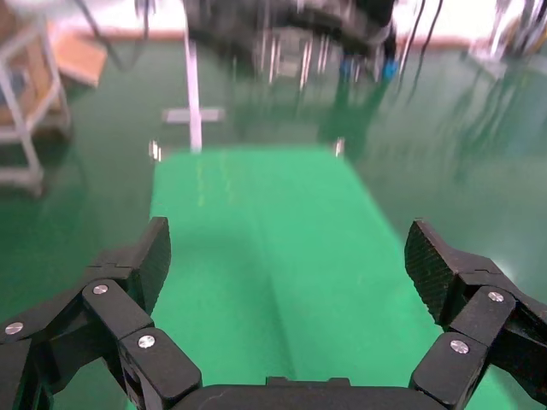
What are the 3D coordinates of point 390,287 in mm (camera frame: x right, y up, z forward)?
(229, -162, 734)

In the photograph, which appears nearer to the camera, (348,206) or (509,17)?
(348,206)

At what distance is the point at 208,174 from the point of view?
1.063 metres

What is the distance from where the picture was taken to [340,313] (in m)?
0.690

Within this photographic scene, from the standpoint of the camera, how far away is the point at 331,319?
68.2cm

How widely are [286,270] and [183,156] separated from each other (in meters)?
0.553

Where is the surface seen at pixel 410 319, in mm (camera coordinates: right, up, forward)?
(245, -204, 667)

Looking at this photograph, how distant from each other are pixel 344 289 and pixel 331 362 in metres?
0.158

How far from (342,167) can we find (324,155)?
3.05 inches

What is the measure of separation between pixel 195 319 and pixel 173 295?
7.6 cm

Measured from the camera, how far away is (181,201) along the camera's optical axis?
38.38 inches

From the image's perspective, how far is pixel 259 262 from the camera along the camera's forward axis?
798 mm

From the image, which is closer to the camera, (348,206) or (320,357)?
(320,357)

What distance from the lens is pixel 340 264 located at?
30.85 inches

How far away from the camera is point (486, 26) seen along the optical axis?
4017 millimetres

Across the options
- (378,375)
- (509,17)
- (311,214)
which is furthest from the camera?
(509,17)

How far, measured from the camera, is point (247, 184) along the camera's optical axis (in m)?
1.014

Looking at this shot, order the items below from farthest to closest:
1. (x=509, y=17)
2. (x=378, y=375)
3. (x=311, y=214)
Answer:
(x=509, y=17) → (x=311, y=214) → (x=378, y=375)

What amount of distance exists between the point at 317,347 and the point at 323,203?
15.50 inches

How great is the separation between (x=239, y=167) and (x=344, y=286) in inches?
19.54

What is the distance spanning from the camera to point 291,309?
0.702 m

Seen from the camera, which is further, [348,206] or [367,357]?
[348,206]

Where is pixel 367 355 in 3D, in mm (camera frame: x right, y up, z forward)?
(156, -250, 615)
